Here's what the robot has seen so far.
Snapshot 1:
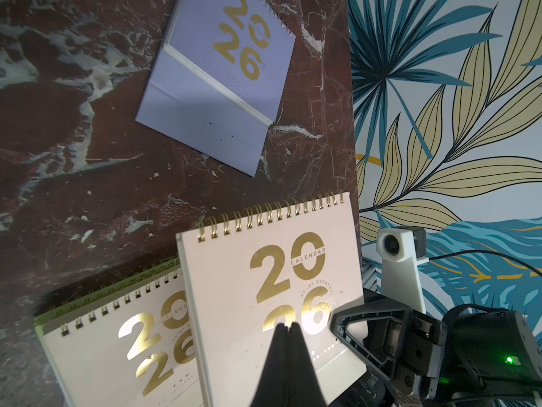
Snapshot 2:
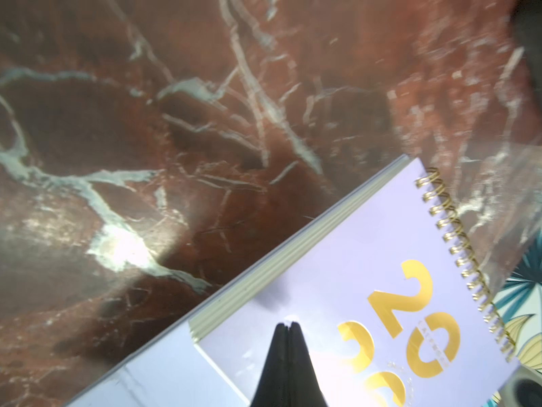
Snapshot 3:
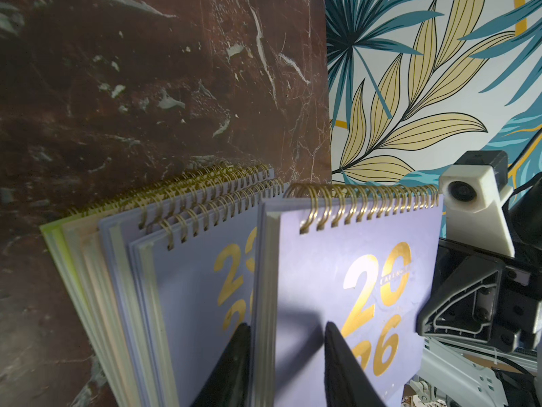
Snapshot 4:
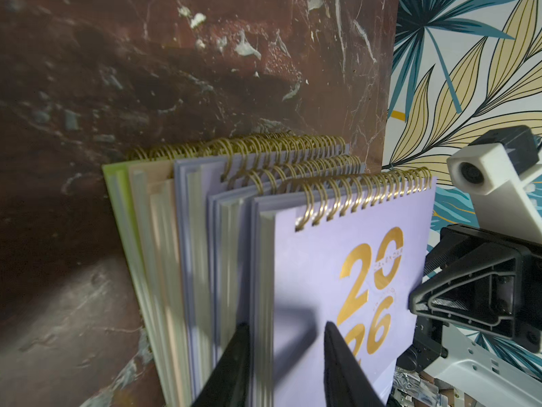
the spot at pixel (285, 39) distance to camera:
190 mm
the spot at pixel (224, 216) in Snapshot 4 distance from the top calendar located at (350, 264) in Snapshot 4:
66 mm
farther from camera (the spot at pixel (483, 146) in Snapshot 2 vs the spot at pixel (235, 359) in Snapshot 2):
the spot at pixel (483, 146) in Snapshot 2
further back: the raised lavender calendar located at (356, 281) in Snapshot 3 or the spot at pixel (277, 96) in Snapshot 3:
the spot at pixel (277, 96) in Snapshot 3
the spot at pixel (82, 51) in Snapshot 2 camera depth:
88 mm
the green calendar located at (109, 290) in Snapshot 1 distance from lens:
226 mm
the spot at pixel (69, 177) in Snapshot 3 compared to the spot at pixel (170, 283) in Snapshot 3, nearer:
the spot at pixel (170, 283) in Snapshot 3
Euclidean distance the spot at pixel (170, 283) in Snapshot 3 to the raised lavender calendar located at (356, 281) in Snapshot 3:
93 mm
